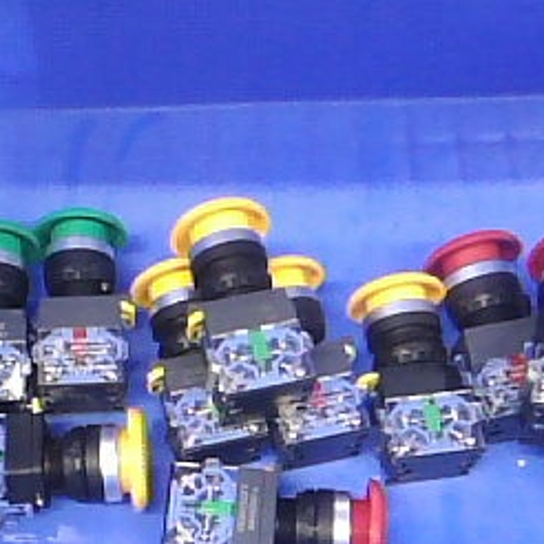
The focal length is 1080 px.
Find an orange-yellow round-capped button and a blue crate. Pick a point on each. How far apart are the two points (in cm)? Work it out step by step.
Orange-yellow round-capped button: pixel (215, 215), depth ≈ 40.1 cm
Blue crate: pixel (408, 89), depth ≈ 48.2 cm
Offset in the image plane ≈ 11.3 cm
Depth offset = 48.2 - 40.1 = 8.1 cm
Straight-line distance = √(offset in the image plane² + depth offset²) = √(11.3² + 8.1²) = 13.9 cm
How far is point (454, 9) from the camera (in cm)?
44.2
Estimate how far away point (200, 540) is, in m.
0.374
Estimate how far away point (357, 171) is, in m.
0.474
